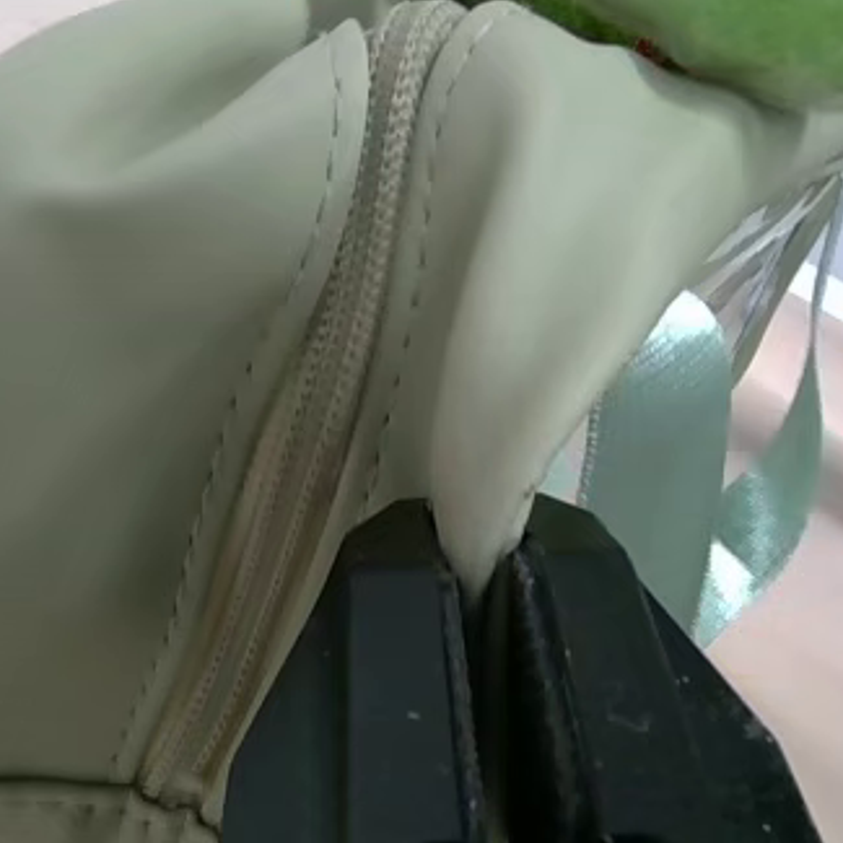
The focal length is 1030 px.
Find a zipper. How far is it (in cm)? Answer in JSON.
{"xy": [291, 483], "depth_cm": 10.1}
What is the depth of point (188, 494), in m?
0.10
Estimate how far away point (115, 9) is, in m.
0.10
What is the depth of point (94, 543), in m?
0.10
